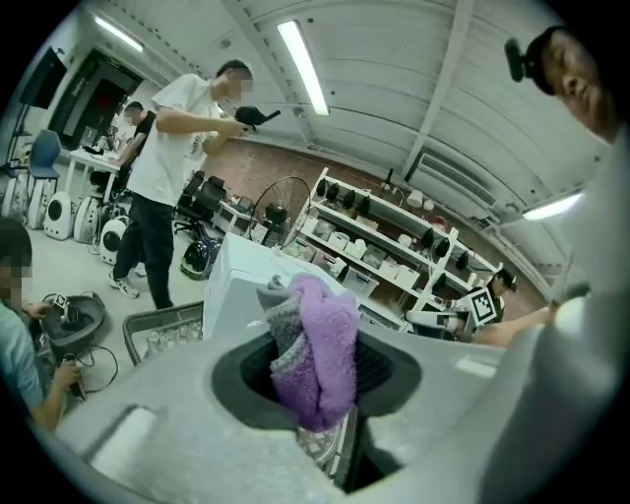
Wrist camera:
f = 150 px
Question: Tell me which of the surface at (198, 232) and the surface at (412, 274) sits nearer to the lens.
Answer: The surface at (412, 274)

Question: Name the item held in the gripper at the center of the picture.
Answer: It is a fuzzy purple and gray cloth.

Question: Find which of the surface at (295, 123) and the surface at (272, 125) lies farther from the camera.
Answer: The surface at (272, 125)

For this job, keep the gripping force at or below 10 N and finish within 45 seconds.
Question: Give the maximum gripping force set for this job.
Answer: 10 N

Question: Relative to the camera, is the surface at (292, 153) nearer than the point at pixel (315, 349)?
Answer: No

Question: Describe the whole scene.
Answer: A fisheye view shows a cluttered indoor workspace with a curved-looking white ceiling, bright strip lights and shelves full of items. Several people are around the room, including one standing in a white T-shirt and holding a dark device. In the foreground, a gripper holds a soft purple and gray cloth.

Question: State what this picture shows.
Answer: A gripper holds a purple and gray cloth in a workshop-like room where several people are busy with equipment.

